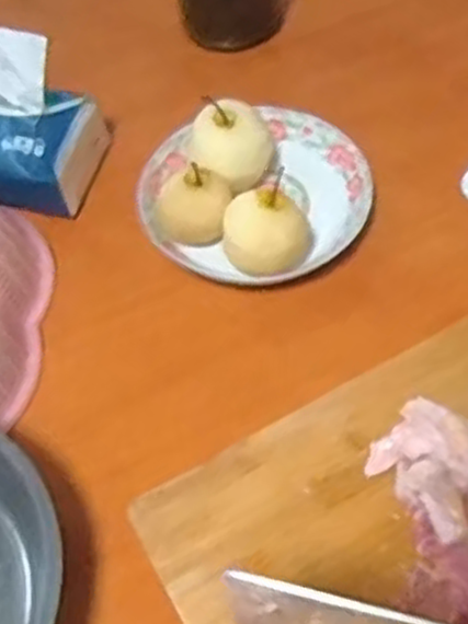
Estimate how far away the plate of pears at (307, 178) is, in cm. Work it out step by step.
Opposite edges: (135, 196), (374, 196)
Real size ≈ 18.0 cm
Size in pixels = 374 - 135 = 239 px
Focal length ≈ 830 px
Distance = focal length * real size / size in pixels = 830 * 18.0 / 239 = 62.5 cm
